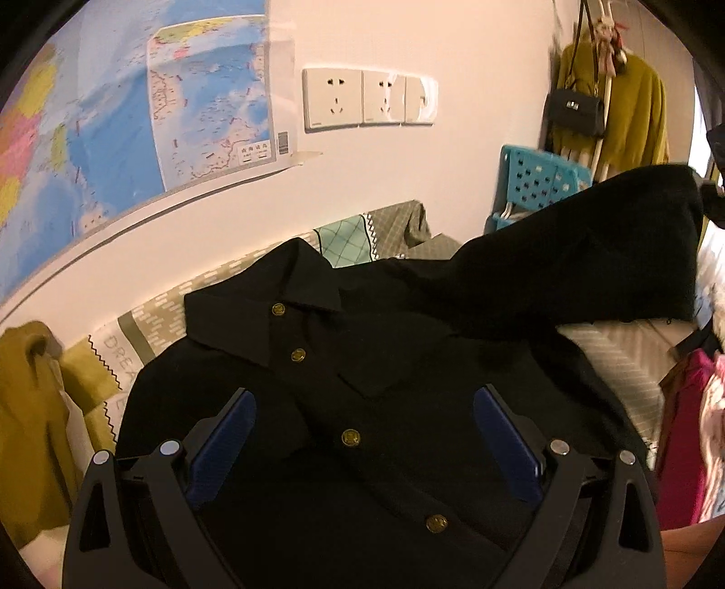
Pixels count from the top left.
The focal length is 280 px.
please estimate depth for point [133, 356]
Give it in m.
Around 0.253 meters
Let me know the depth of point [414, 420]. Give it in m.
Around 0.189 meters
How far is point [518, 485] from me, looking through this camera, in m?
Around 0.063 meters
